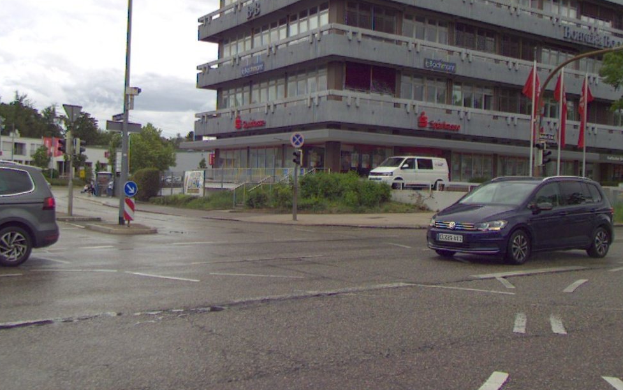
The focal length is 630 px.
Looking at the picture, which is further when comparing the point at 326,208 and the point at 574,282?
the point at 326,208

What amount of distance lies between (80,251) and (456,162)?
39169mm

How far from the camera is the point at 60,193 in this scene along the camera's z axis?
10.6 m

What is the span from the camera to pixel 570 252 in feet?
44.6

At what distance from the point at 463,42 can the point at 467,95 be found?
3.68 meters

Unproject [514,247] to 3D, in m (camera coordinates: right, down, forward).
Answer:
(3.74, 0.93, 12.52)

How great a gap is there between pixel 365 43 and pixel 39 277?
106 ft

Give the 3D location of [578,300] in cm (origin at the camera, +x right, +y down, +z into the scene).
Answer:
(323, 123, 832)

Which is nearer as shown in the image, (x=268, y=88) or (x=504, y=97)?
(x=268, y=88)

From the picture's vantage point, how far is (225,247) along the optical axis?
1287 centimetres

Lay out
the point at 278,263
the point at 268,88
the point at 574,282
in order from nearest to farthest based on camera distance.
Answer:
the point at 574,282, the point at 278,263, the point at 268,88

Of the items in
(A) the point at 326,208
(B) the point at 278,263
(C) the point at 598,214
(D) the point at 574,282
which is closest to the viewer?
(D) the point at 574,282

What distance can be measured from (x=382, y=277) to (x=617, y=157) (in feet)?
183

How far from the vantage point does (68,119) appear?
903 inches

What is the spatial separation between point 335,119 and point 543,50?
22251 millimetres

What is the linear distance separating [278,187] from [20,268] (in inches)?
873

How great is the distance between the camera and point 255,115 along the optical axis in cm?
4408

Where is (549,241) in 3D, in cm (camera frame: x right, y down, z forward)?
(458, 86, 1313)

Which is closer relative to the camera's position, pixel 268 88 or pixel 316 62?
pixel 316 62

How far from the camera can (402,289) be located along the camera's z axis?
8.53 metres

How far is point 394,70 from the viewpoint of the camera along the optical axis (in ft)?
141

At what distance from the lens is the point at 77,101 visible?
76.2 ft

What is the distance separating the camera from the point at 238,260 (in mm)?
10965
